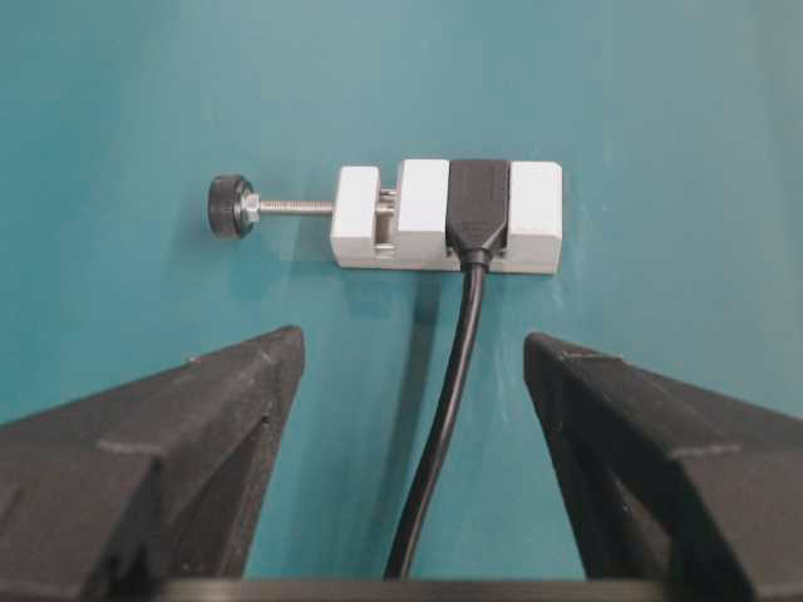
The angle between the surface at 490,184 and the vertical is 89 degrees.
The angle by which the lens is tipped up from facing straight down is 29 degrees.
